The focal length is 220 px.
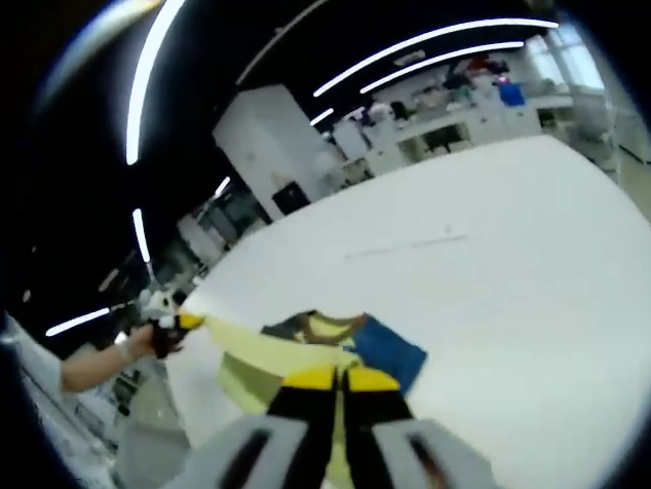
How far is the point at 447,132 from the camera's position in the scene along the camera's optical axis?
7.960ft

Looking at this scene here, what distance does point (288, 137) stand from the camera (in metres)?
2.786

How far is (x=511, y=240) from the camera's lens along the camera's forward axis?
248 millimetres

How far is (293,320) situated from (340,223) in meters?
0.419

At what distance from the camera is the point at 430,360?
198mm

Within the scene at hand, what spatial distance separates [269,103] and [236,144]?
79.7cm

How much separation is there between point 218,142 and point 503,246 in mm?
3859

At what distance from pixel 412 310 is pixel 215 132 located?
3.844m

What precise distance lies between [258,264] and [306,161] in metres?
2.415

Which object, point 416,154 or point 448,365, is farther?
point 416,154

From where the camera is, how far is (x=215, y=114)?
268.2 cm

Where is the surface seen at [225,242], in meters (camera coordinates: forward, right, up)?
(5.267, -2.644, 0.080)

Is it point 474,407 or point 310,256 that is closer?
point 474,407

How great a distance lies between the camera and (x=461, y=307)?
0.745 feet

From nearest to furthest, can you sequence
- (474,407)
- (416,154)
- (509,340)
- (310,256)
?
(474,407)
(509,340)
(310,256)
(416,154)

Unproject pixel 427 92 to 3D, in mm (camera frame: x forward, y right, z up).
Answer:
(4035, 2496, 3953)

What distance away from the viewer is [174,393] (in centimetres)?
41.3

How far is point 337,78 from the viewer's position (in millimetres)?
3724

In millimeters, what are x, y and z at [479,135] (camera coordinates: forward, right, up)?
(1482, 1437, 1099)

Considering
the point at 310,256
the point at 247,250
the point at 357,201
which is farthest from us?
the point at 247,250

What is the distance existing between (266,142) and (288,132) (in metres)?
0.400

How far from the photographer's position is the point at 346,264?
0.488 m

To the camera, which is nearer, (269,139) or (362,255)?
(362,255)
